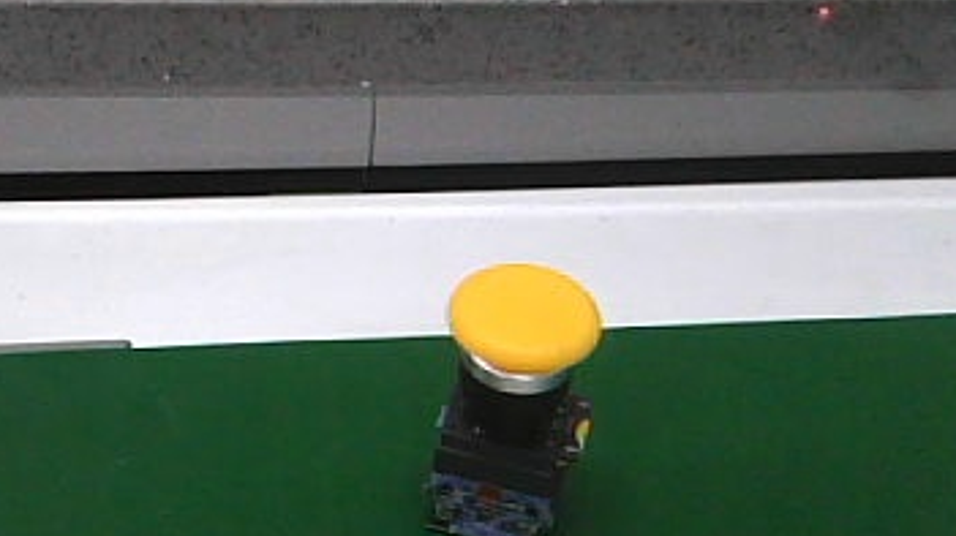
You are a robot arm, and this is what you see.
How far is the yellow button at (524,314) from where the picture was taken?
The camera is 0.331 m from the yellow button at (524,314).
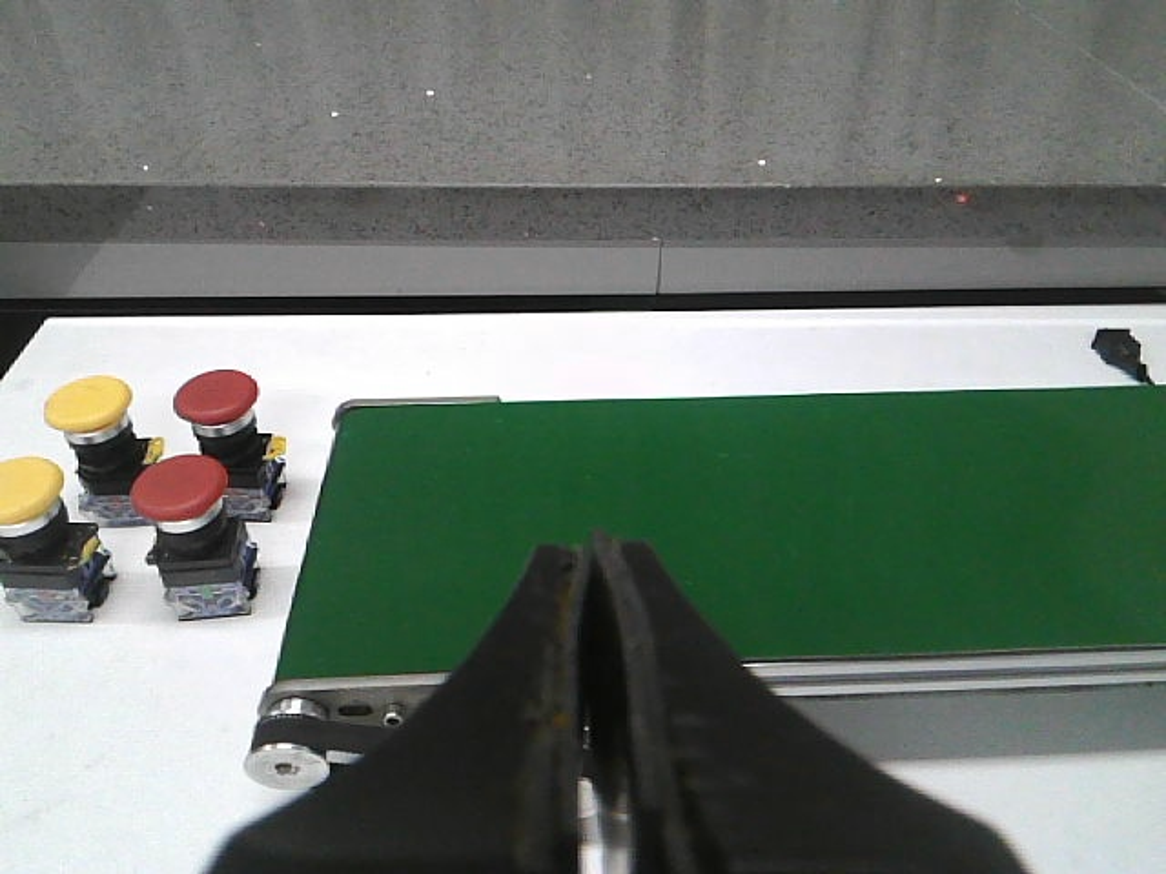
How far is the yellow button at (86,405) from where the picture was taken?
The camera is 0.421 m from the yellow button at (86,405).
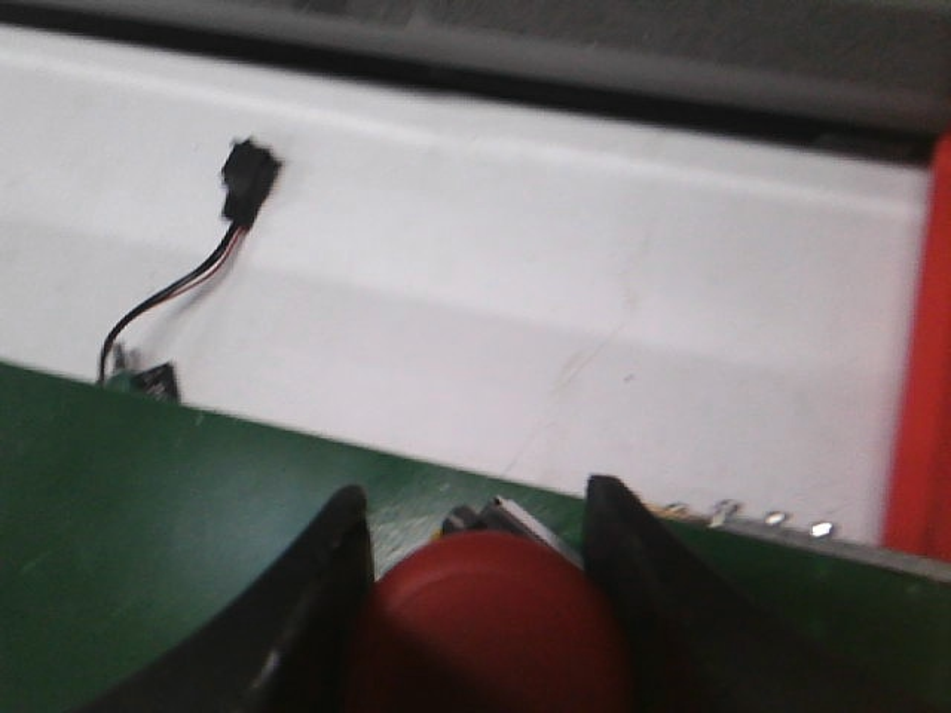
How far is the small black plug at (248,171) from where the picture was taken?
The camera is 0.343 m from the small black plug at (248,171).
